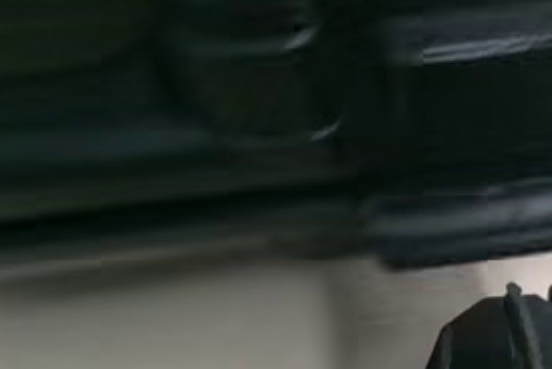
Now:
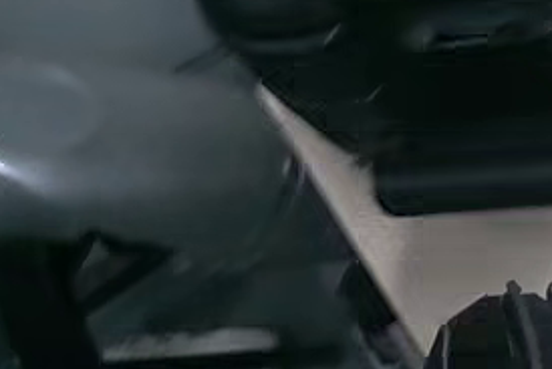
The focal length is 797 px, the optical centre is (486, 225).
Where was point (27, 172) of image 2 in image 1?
out of view
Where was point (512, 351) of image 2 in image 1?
on the gripper
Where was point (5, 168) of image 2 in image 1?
out of view
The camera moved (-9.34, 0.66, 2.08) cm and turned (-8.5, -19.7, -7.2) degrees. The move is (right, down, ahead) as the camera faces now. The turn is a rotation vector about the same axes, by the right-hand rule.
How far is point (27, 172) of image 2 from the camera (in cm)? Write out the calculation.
Same point in image 1: out of view, so can't triangulate
Depth by eye ~ 33.0 cm
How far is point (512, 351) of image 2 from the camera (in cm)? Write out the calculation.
Same point in image 1: it moves with the camera, so can't triangulate
Depth by eye ~ 7.3 cm
